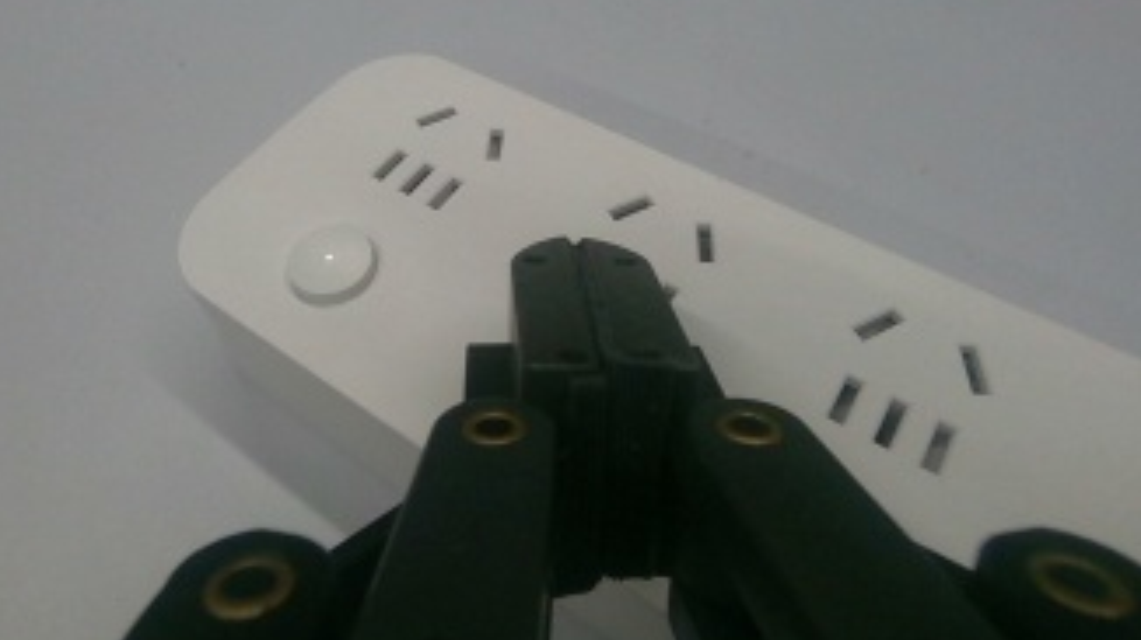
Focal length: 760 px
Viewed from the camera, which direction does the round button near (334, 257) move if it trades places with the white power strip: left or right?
Right.
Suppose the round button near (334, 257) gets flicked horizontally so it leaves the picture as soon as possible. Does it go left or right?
Left.
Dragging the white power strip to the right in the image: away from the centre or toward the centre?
Away from the centre.
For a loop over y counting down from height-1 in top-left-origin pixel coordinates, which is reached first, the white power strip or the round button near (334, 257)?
The white power strip.
